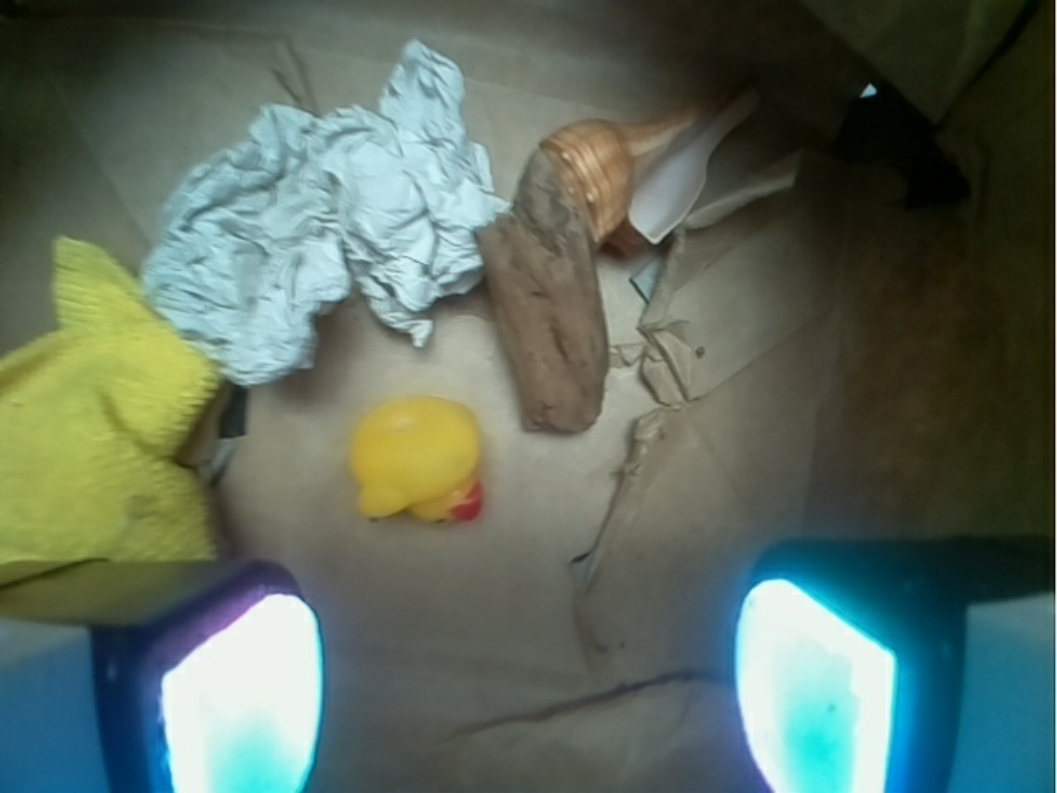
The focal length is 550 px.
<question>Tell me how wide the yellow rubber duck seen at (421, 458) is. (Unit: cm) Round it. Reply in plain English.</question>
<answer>The yellow rubber duck seen at (421, 458) has a width of 3 cm.</answer>
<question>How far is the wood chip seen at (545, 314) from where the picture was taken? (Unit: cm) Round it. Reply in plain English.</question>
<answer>The depth at the wood chip seen at (545, 314) is 11 cm.</answer>
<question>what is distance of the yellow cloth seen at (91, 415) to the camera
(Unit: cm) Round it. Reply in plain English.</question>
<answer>The camera is separated from the yellow cloth seen at (91, 415) by 10 cm.</answer>
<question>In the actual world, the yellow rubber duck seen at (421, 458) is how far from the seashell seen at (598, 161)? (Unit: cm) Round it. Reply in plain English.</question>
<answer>The actual distance between the yellow rubber duck seen at (421, 458) and the seashell seen at (598, 161) is close to 7 cm.</answer>
